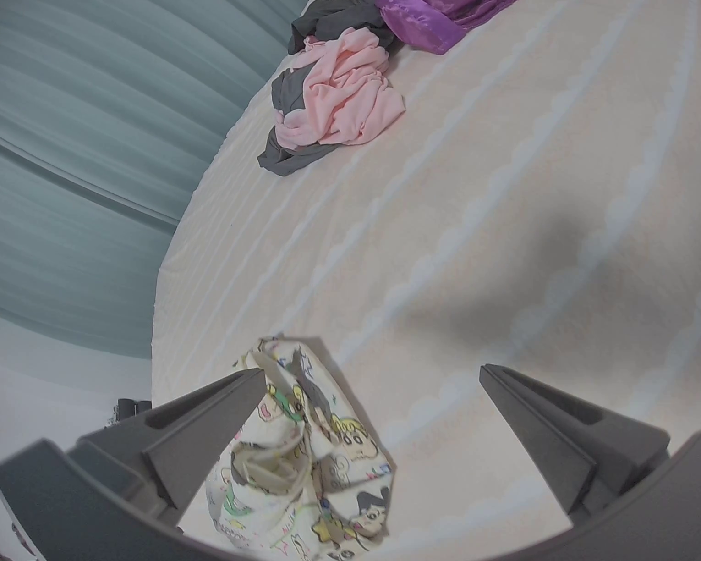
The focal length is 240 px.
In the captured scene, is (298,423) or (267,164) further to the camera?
(267,164)

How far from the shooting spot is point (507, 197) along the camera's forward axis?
0.134 m

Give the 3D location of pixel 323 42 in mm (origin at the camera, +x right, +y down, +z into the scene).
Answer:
(-49, -364, 260)

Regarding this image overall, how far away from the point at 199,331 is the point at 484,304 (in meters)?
0.517

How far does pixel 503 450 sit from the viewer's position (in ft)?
0.347

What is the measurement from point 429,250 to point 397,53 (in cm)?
32.4

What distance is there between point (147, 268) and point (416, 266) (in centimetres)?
192.1

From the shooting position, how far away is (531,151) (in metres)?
0.124

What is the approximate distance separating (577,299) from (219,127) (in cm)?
155.3

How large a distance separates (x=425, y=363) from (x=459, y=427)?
47 mm

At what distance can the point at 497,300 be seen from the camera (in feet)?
0.423

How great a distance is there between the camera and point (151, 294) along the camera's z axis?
1.530 metres

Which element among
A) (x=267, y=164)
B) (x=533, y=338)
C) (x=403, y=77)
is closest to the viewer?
(x=533, y=338)

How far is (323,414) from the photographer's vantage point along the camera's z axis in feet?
0.622

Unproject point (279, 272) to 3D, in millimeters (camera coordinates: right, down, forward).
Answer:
(-87, -8, 288)

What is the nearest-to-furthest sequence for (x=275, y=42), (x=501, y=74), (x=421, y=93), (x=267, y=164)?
(x=501, y=74)
(x=421, y=93)
(x=267, y=164)
(x=275, y=42)

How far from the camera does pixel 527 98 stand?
12.7 cm

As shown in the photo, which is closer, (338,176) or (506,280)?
(506,280)

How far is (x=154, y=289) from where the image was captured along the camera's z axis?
1516 mm

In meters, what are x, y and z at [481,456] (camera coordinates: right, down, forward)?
(0.075, 0.107, 0.112)

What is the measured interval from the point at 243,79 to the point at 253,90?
0.084m

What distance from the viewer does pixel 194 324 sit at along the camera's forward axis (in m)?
0.487

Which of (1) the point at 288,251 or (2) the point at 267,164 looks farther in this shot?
(2) the point at 267,164
